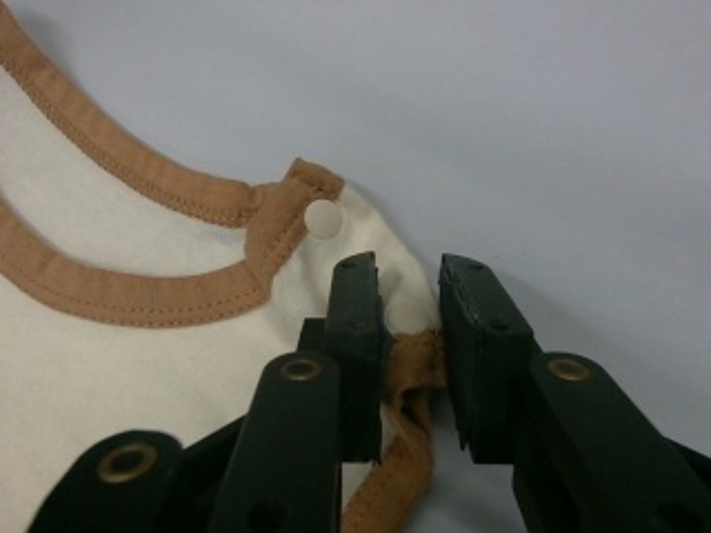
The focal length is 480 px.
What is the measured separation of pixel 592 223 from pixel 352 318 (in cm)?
7.2

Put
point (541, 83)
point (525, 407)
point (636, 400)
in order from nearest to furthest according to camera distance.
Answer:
point (525, 407) → point (636, 400) → point (541, 83)

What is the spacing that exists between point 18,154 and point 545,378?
0.480 feet

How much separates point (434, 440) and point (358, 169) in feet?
0.224

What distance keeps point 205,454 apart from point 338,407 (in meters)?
0.018

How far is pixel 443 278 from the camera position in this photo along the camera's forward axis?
3.58 inches

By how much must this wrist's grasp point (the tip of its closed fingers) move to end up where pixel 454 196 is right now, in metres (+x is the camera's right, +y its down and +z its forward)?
(0.013, -0.024, 0.008)

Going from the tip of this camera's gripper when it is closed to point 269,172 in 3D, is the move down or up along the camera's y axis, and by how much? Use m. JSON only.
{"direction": "up", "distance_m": 0.031}

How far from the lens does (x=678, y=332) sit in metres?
0.106

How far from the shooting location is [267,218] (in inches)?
3.93

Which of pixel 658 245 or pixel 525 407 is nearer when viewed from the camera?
pixel 525 407

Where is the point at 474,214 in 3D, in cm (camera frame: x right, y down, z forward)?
(2.9, -1.3, 11.8)

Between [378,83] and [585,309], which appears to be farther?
[378,83]

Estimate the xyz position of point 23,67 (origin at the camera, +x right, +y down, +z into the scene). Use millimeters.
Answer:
(-98, -59, 144)

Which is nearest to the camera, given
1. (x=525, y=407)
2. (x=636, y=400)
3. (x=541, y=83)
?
(x=525, y=407)

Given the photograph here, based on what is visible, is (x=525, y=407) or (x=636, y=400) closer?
(x=525, y=407)

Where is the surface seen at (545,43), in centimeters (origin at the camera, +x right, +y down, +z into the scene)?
(5.3, -6.2, 13.2)

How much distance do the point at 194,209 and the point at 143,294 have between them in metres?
0.024

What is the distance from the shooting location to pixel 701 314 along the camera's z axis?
106mm

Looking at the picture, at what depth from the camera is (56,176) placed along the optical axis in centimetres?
13.2

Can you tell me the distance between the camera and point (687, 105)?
0.402 ft

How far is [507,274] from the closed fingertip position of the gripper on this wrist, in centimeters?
2.5

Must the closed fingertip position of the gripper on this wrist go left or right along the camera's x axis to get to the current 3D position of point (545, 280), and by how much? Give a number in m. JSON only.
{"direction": "right", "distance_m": 0.033}

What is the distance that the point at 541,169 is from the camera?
121 millimetres

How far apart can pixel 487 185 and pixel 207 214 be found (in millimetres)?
71

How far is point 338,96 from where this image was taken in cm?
13.3

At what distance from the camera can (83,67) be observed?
0.473 feet
